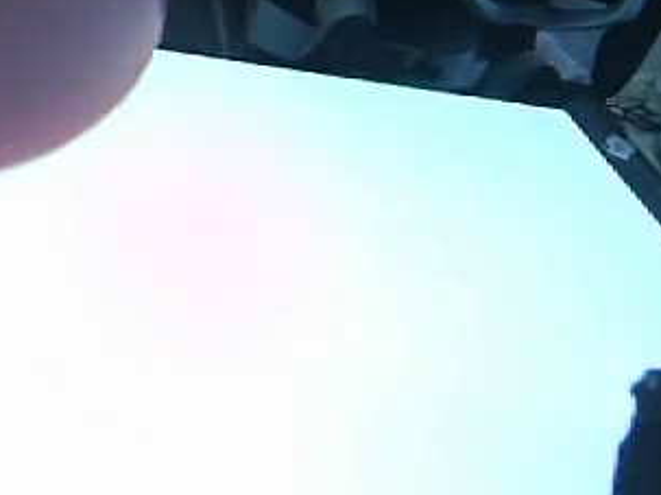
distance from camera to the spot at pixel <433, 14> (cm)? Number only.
171.2
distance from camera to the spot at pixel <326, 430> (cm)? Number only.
32.3
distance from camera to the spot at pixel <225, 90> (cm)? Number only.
49.0
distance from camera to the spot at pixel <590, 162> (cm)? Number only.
53.7
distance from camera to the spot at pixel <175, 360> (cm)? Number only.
32.6
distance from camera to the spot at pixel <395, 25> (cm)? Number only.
174.3
